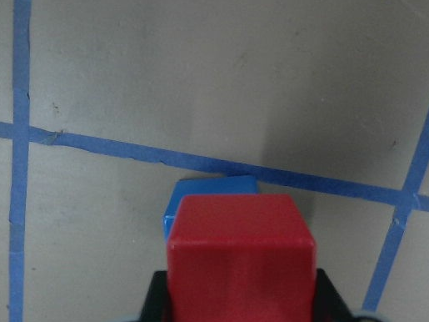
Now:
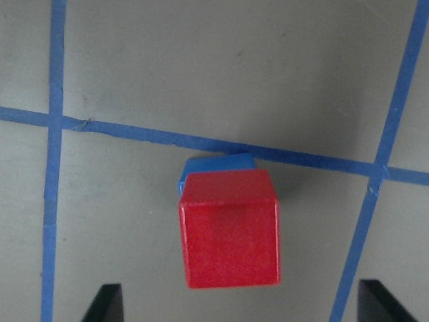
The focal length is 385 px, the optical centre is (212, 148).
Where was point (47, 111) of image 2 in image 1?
[10, 120]
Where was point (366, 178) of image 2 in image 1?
[392, 208]
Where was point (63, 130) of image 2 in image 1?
[30, 143]
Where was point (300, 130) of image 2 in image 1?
[314, 149]
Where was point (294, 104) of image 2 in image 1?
[307, 118]
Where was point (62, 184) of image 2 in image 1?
[31, 206]
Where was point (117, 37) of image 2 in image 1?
[94, 34]
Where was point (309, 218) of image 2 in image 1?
[322, 252]
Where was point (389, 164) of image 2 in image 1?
[420, 192]
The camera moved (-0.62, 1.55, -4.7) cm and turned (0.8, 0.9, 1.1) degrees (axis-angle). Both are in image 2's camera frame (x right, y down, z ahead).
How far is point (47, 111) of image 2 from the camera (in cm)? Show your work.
Same point in image 1: (10, 120)
Lens distortion: small
Without the rotation = (10, 120) rotated by (-0.8, -0.9, -1.1) degrees = (2, 129)
Parallax in x = 2 − 47 = -45 px
Pixels from centre = 2 − 212 = -210 px
Depth = (focal length × move right − pixels from centre × move ahead) / parallax = (385 × (-0.62) − (-210) × (-4.7)) / (-45) = (-238.7 − 987) / (-45) = -1225.7 / (-45) = 27.2 cm
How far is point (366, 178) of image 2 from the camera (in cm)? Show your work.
Same point in image 1: (392, 208)
Lens distortion: small
Without the rotation = (392, 208) rotated by (-0.8, -0.9, -1.1) degrees = (386, 210)
Parallax in y = 210 − 178 = 32 px
Pixels from centre = 210 − 148 = 62 px
Depth = (focal length × move down − pixels from centre × move ahead) / parallax = (385 × 1.55 − 62 × (-4.7)) / 32 = (596.75 − (-291.4)) / 32 = 888.15 / 32 = 27.8 cm
